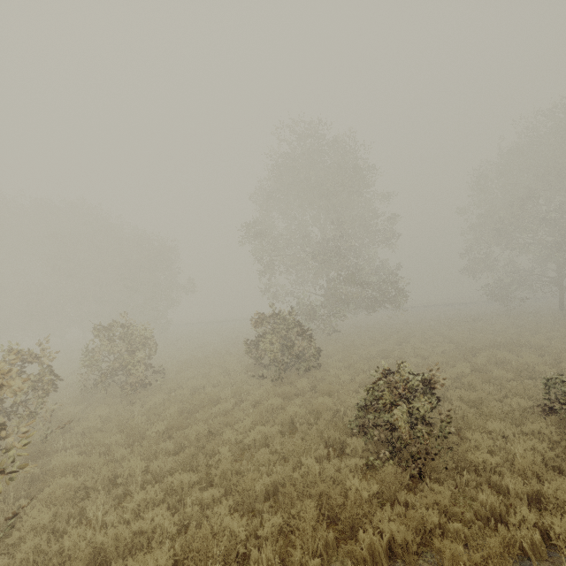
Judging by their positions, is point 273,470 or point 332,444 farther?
point 332,444

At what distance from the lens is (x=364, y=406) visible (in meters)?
7.24

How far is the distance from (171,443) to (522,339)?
65.2ft

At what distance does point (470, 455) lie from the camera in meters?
5.82

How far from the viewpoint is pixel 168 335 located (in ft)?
108

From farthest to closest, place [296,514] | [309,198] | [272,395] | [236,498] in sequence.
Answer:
[309,198], [272,395], [236,498], [296,514]

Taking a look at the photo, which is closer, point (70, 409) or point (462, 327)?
point (70, 409)

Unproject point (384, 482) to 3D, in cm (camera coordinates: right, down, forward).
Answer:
(201, 396, 562)

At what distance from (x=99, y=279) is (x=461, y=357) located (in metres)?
34.6

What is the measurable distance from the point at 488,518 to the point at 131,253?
3366cm

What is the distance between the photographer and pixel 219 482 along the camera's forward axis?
5934 millimetres

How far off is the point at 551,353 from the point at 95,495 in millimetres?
18970

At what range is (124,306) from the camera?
30781 millimetres

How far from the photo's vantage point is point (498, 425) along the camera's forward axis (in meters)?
7.04

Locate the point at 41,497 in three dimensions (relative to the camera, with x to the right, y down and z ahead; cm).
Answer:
(-491, 436, 575)

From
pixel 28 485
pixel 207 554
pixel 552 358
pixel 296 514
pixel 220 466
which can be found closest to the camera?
pixel 207 554

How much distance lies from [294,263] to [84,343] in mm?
25483

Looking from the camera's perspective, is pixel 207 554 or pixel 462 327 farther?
pixel 462 327

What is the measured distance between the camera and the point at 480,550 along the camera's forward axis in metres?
3.90

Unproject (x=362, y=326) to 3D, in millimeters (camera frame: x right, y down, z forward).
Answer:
(7696, 4256, 27516)

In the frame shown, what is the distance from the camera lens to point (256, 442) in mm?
7480

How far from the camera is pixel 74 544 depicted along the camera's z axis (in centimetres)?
449
